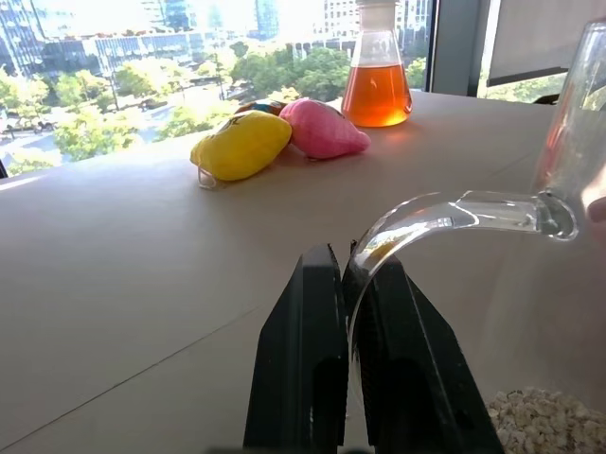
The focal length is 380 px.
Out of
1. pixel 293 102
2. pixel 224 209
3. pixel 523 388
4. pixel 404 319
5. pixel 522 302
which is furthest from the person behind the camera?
pixel 293 102

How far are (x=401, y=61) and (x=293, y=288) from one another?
50.0cm

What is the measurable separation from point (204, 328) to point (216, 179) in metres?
0.220

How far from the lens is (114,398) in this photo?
0.163m

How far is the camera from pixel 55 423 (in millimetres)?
154

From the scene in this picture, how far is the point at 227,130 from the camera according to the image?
1.190 feet

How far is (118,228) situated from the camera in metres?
0.312

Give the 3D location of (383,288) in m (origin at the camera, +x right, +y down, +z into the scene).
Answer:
(0.016, 0.012, 0.073)

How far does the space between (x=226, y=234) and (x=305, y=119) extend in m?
0.166

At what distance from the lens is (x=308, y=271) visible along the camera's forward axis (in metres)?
0.076

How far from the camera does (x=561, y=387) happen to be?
0.473 ft

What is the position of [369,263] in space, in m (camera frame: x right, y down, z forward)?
(0.014, 0.008, 0.081)

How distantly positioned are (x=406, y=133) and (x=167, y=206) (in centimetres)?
31.6

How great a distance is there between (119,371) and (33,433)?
1.49 inches

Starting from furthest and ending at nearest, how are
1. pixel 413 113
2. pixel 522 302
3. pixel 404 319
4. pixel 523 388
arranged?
1. pixel 413 113
2. pixel 522 302
3. pixel 523 388
4. pixel 404 319

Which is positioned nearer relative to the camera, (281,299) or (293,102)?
(281,299)

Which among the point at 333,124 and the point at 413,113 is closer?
the point at 333,124

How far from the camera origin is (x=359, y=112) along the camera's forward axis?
1.628 ft

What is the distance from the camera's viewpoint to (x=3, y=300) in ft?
0.770

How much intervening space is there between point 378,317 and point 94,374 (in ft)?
0.543

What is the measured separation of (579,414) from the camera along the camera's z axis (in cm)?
13.2

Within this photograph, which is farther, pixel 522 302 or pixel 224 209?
pixel 224 209

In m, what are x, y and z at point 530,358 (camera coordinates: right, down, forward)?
(0.097, 0.056, 0.157)
